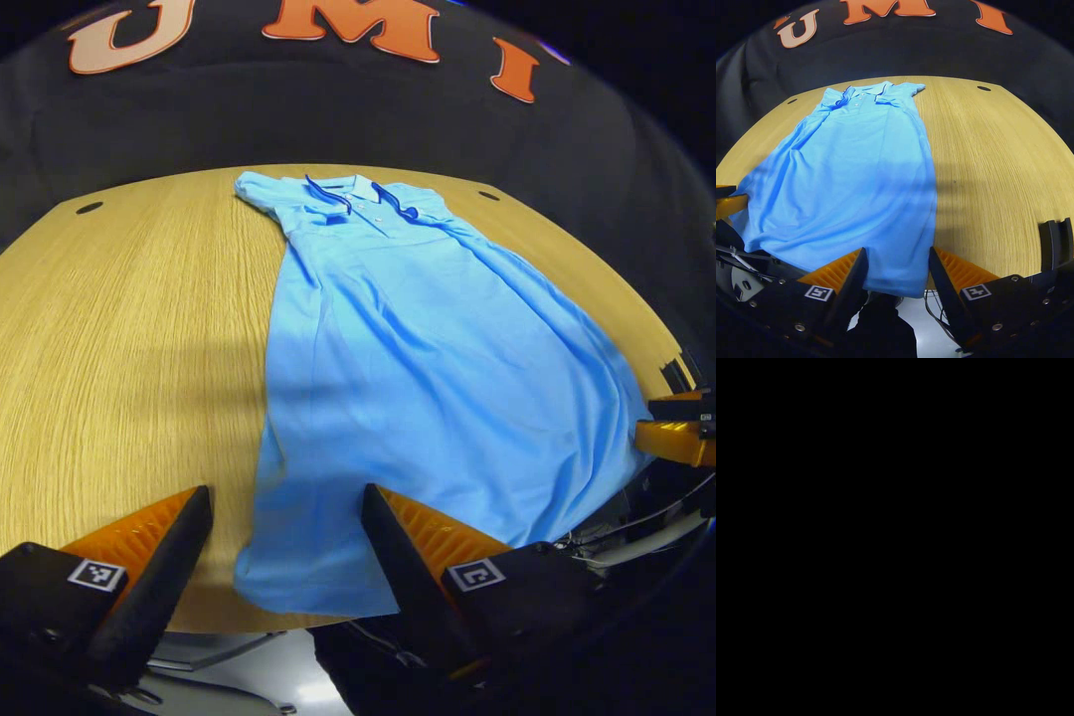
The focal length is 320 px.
* **measured depth of the wooden table near (87, 358):** 0.171 m
* **excess range of pixel (354, 258) relative to the light blue polo shirt near (425, 358):** 0.073 m
* **distance between the light blue polo shirt near (425, 358) and the wooden table near (87, 358):** 0.248 m
* **nearer of pixel (55, 420) and pixel (525, 315):** pixel (55, 420)
